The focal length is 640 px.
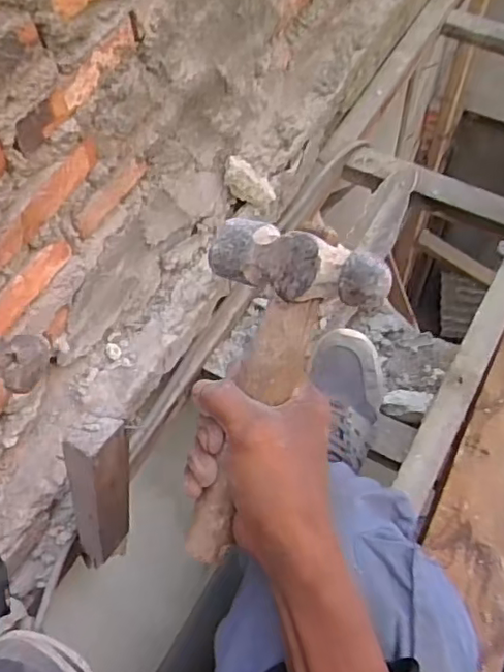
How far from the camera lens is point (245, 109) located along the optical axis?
0.927 metres

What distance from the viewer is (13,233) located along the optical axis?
0.637 metres

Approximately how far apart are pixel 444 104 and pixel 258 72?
105.6cm

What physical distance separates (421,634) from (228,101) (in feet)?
2.348

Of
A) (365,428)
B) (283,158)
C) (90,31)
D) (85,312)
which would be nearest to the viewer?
(90,31)

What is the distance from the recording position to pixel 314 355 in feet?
2.959

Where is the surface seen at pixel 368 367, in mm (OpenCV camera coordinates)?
(160, 44, 875)

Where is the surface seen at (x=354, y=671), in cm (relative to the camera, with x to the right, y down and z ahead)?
(5.6, 18.4, 34.0)

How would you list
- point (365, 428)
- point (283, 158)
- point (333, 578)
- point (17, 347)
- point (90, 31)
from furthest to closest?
point (283, 158), point (365, 428), point (90, 31), point (333, 578), point (17, 347)

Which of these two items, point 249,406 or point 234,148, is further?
point 234,148

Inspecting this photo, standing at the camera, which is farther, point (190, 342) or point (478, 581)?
point (190, 342)

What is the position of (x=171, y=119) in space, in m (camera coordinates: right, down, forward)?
(-0.096, -0.260, 0.792)

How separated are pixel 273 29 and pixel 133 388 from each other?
0.535 meters

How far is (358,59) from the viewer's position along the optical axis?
113.8 centimetres

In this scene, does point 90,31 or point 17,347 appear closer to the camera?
point 17,347

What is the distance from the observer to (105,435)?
0.625 metres

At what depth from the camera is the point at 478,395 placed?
797mm

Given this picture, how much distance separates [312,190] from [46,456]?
2.124 feet

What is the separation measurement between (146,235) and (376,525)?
0.507 metres

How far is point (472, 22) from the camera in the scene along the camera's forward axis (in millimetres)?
1437

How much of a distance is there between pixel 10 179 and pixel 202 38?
0.314m

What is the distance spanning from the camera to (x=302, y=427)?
380 mm

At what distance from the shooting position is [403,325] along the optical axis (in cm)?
105.7
